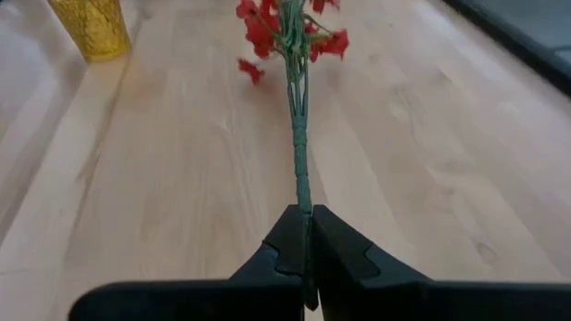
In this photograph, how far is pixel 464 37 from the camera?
42.4cm

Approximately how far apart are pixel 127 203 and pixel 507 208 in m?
0.297

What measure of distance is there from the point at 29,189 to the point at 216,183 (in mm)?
151

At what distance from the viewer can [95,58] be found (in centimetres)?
36.8

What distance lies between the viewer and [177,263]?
7.81 inches

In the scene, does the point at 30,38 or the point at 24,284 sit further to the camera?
the point at 30,38

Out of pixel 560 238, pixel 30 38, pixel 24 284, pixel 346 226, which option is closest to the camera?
pixel 346 226

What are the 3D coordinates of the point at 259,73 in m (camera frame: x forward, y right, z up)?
(0.350, -0.031, 0.101)

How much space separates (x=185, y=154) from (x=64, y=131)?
0.415 ft

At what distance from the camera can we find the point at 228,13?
1.521 feet

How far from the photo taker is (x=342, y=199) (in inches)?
9.27

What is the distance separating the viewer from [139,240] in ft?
0.686

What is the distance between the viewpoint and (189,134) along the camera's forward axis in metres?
0.282

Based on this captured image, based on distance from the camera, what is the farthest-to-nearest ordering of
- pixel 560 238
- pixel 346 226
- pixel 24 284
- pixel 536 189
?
pixel 536 189, pixel 560 238, pixel 24 284, pixel 346 226

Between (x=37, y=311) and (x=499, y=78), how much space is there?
480mm

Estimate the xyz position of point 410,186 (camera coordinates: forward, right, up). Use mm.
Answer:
(246, 102, -21)

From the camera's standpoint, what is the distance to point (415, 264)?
0.202 metres

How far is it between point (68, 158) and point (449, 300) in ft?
1.014

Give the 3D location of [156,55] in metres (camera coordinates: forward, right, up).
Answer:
(0.378, -0.164, 0.134)

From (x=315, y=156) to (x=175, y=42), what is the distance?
0.885 feet

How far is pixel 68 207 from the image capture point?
0.741 ft

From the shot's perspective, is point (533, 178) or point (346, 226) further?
point (533, 178)

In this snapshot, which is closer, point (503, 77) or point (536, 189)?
point (536, 189)
